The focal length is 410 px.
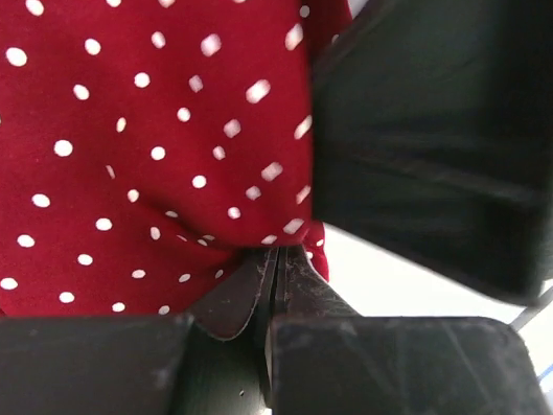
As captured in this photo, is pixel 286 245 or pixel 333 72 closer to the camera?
pixel 333 72

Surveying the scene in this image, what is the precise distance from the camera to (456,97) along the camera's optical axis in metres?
0.076

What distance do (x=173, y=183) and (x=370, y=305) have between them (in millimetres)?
117

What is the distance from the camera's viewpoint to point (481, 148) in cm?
7.7

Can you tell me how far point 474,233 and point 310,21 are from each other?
0.260 ft

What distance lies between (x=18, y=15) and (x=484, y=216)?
116mm

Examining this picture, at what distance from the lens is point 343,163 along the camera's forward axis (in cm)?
9.9

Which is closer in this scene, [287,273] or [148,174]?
[287,273]

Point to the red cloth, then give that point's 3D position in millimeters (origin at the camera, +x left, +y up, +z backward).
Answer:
[137, 118], at (40, 25, -118)

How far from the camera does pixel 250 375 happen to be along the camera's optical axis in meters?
0.062

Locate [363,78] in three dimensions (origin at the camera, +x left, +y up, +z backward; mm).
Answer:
(-18, 27, -84)

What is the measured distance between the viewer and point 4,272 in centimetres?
12.9

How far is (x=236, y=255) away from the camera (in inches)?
5.70

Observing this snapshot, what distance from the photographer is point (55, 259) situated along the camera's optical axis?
0.132 metres

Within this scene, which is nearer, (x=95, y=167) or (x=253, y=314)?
(x=253, y=314)

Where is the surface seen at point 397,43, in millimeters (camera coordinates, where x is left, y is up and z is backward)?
(-23, 31, -76)

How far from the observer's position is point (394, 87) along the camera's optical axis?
82mm

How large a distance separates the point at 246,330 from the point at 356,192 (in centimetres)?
4.8
